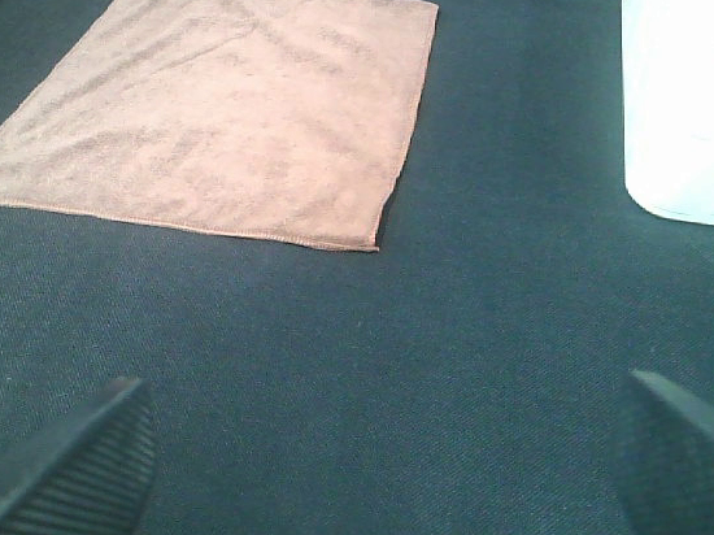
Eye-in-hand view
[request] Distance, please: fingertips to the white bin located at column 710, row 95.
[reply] About 33.5 centimeters
